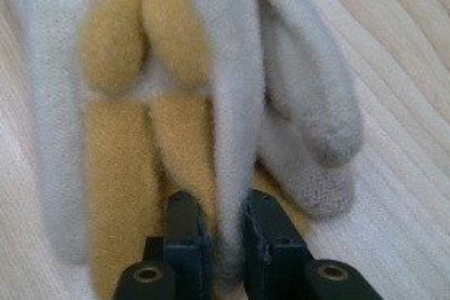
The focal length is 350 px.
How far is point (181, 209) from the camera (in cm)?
8.2
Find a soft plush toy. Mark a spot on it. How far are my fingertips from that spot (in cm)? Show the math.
Where the fingertips would meet: pixel (215, 212), depth ≈ 11.2 cm
Soft plush toy: pixel (184, 85), depth ≈ 8.1 cm
Ahead = object depth - fingertip depth = 8.1 - 11.2 = -3.1 cm
Right of the fingertips ≈ -1.0 cm
Down from the fingertips ≈ -3.1 cm
Straight-line distance = sqrt(ahead^2 + right^2 + down^2) = sqrt((-3.1)^2 + (-1.0)^2 + (-3.1)^2) = 4.5 cm
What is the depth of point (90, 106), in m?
0.08
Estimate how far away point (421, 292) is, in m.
0.12
